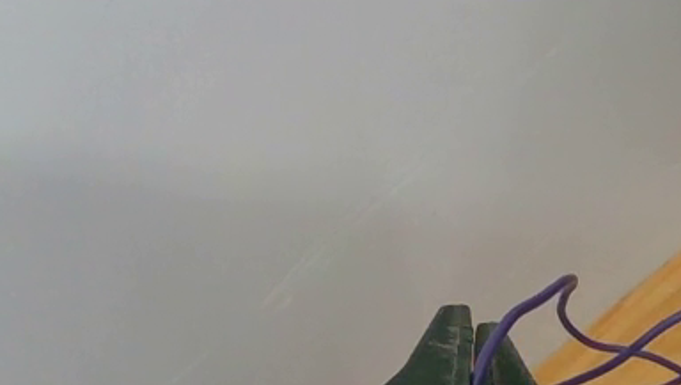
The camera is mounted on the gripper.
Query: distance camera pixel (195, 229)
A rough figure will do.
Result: Roughly 19 in.
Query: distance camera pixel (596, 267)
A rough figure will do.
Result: Roughly 23 in.
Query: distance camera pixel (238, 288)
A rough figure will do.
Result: Roughly 20 in.
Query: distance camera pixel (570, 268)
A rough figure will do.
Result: Roughly 23 in.
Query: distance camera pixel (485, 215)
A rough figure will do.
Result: Roughly 21 in.
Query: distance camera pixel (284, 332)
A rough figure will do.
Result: Roughly 21 in.
